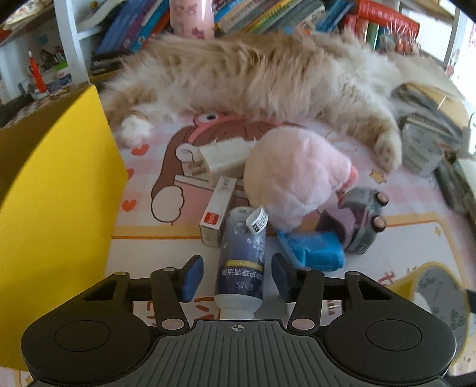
distance camera to the pink plush toy = 6 inches.
the yellow box at pixel <63, 175> depth (from camera) = 4 inches.
the fluffy cat observed depth = 10 inches.
the small white box at pixel <212, 223> depth value = 6 inches.
